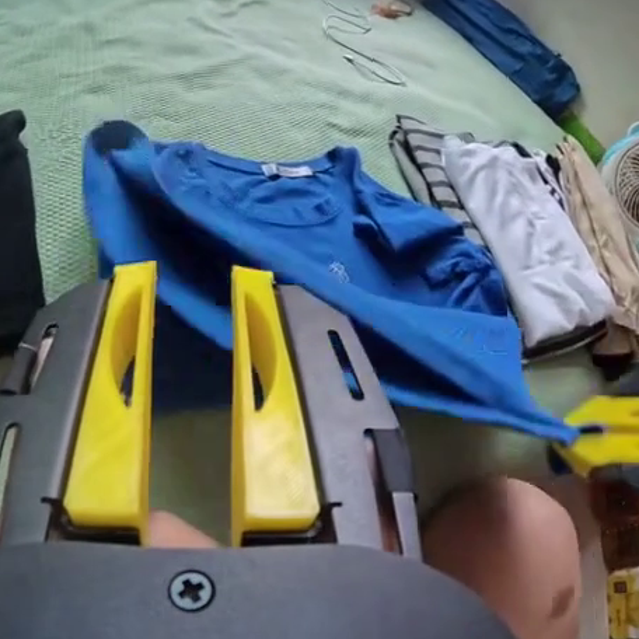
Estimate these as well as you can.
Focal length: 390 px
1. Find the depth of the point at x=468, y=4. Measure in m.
Around 1.453 meters
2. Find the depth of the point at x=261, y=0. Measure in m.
Around 0.967 meters
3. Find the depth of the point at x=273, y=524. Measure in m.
Around 0.067 meters
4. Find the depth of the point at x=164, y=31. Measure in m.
Around 0.661 meters
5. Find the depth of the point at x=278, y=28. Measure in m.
Around 0.872 meters
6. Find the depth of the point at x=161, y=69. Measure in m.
Around 0.580 meters
